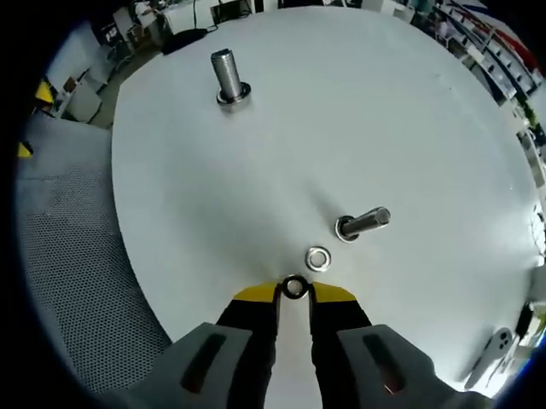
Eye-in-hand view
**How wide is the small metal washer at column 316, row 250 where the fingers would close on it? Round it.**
~2 centimetres

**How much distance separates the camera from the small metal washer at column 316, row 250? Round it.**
~13 centimetres

